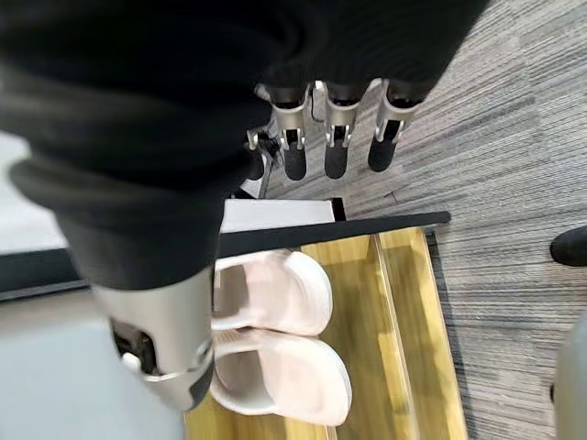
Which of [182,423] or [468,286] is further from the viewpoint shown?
[468,286]

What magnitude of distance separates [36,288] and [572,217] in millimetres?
702

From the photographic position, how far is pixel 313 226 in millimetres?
322

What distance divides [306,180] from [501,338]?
0.603 m

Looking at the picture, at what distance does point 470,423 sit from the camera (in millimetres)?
609

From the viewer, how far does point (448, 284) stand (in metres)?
0.620

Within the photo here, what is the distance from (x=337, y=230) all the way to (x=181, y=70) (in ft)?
1.033

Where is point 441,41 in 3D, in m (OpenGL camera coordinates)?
(0.035, 0.041, -0.062)

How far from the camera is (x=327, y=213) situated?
75.0 centimetres

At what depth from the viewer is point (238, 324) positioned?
0.346 m

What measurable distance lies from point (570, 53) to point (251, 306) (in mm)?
646

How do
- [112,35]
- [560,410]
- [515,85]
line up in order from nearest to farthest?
[112,35], [560,410], [515,85]

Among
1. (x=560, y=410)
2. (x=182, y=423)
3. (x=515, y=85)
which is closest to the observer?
(x=560, y=410)

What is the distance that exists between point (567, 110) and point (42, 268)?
2.352 ft

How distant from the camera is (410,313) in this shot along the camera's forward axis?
57.8 cm

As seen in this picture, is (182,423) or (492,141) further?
(492,141)

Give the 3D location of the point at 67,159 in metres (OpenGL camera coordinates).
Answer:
(-0.032, 0.011, -0.043)

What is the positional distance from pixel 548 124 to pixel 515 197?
13.0 centimetres

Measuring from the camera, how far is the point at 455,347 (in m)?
0.620

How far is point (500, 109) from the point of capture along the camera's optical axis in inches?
20.89

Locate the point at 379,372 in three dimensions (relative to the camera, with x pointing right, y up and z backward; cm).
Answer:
(15.4, -21.5, -44.6)

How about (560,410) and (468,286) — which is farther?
(468,286)

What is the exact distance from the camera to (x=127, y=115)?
0.042m
